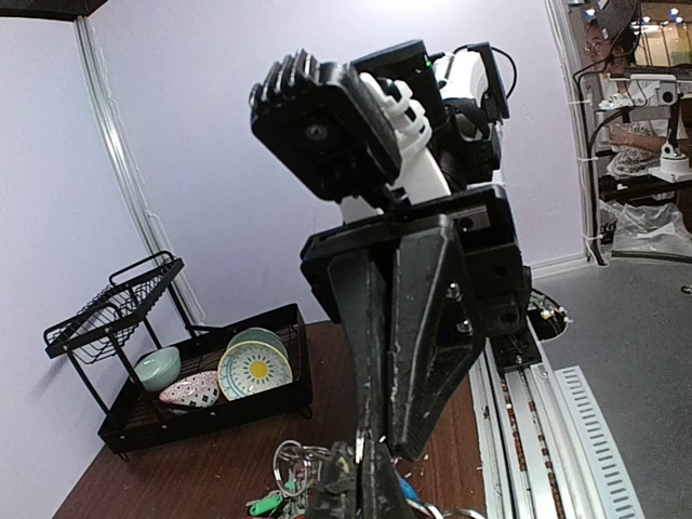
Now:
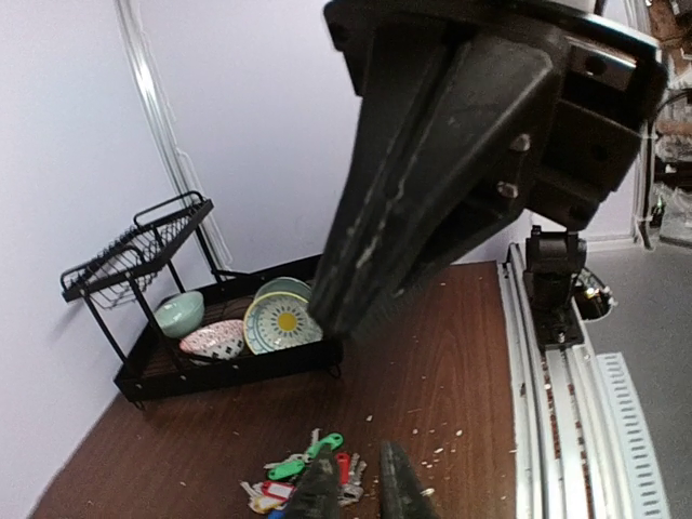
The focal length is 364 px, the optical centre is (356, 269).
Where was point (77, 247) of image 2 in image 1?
[57, 306]
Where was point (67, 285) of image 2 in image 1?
[50, 342]
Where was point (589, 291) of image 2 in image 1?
[545, 313]
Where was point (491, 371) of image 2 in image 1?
[454, 398]
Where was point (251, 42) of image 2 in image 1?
[211, 106]
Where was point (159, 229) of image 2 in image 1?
[134, 288]
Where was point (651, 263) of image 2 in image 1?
[605, 277]
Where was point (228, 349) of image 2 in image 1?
[205, 398]
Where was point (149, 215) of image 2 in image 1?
[124, 275]
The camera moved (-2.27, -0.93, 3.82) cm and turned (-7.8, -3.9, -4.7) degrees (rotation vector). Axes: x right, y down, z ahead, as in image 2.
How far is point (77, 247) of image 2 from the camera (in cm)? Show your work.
In image 1: (57, 306)
Lens distortion: too large to triangulate
Depth by eye ≈ 55.1 cm
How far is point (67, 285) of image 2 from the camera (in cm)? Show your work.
In image 1: (50, 342)
Lens distortion: too large to triangulate
Depth by eye ≈ 43.4 cm
